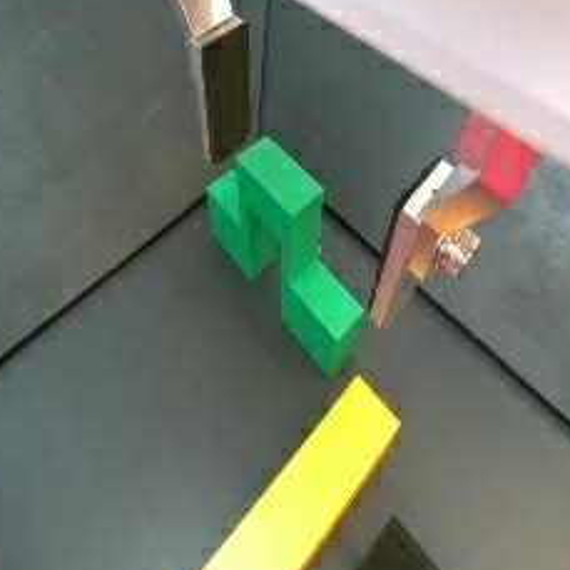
point (429, 294) z distance from camera	13.6 inches
point (265, 506) depth from viewpoint	9.1 inches
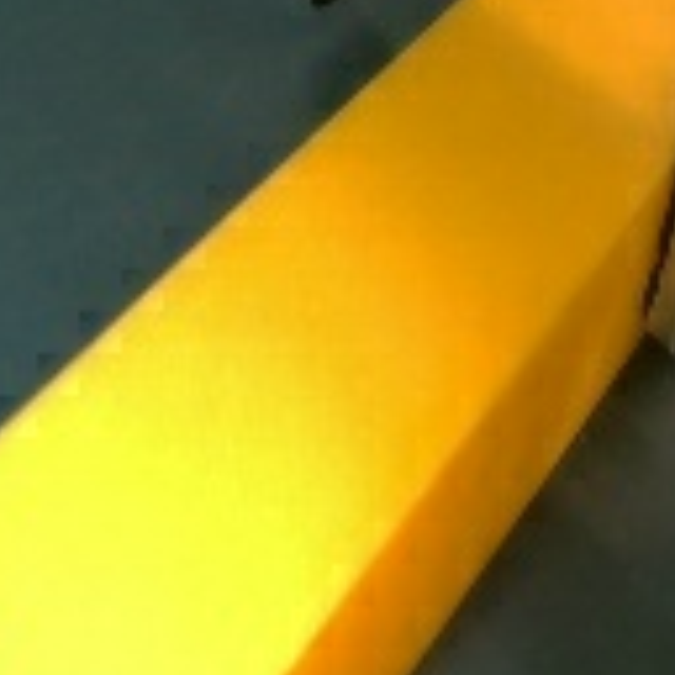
point (102, 487) z distance from camera	3.4 inches
point (540, 524) depth from viewpoint	4.7 inches
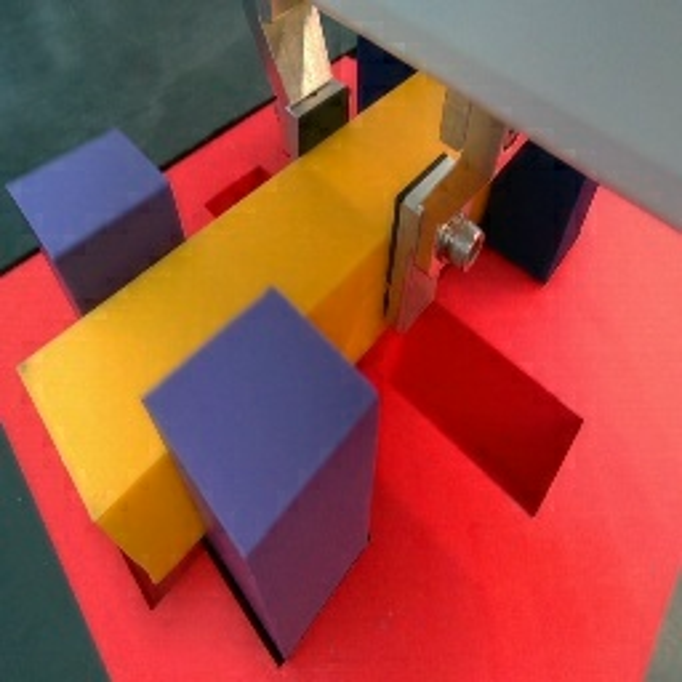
point (123, 651) z distance from camera	4.0 inches
point (265, 22) depth from viewpoint	4.6 inches
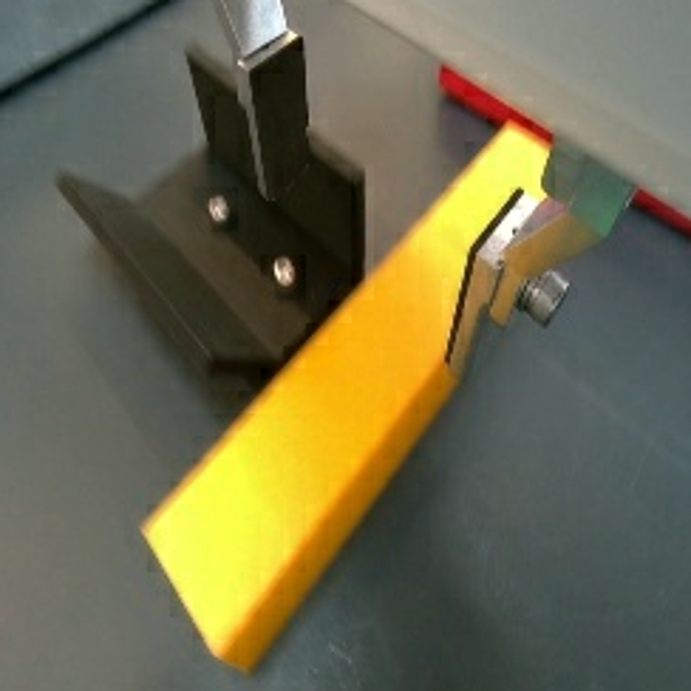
point (468, 205) z distance from camera	7.3 inches
point (77, 114) depth from viewpoint	11.5 inches
